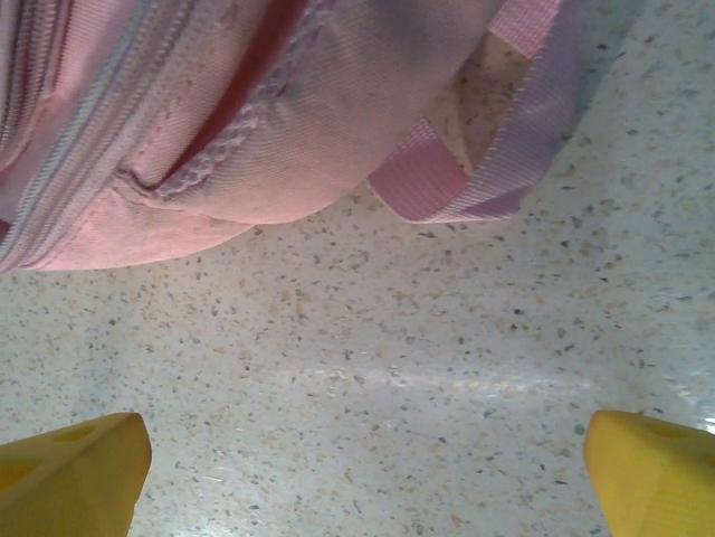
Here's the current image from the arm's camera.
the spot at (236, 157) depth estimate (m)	0.095
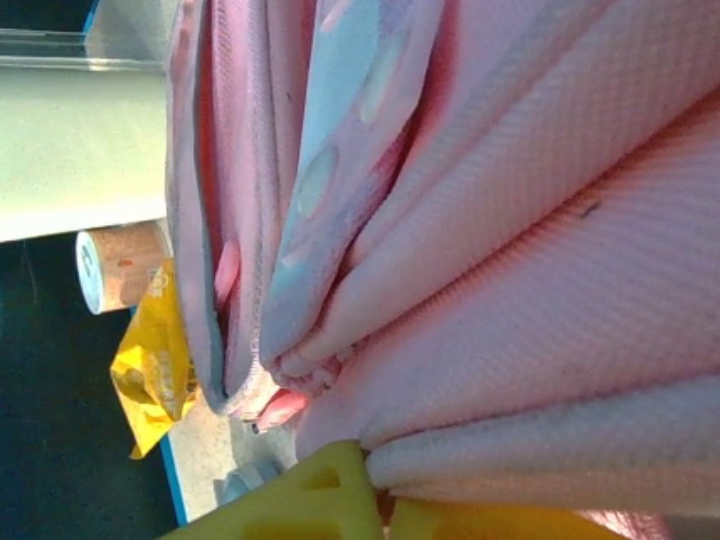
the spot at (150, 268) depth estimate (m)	0.581
